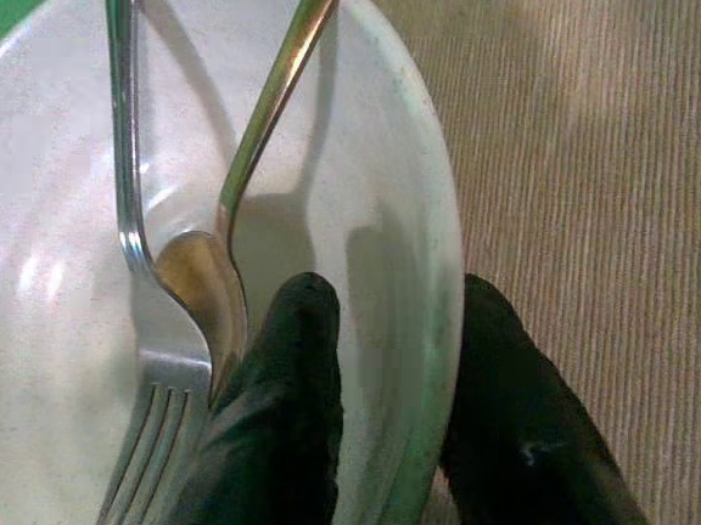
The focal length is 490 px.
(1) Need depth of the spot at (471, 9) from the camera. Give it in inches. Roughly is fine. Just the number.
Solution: 6
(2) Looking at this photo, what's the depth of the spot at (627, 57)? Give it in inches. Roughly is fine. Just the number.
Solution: 5
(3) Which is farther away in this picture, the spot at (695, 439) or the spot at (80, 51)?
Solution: spot at (80, 51)
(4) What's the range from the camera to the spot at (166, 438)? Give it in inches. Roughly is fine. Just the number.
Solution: 5
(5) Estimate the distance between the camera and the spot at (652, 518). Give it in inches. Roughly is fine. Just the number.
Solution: 4
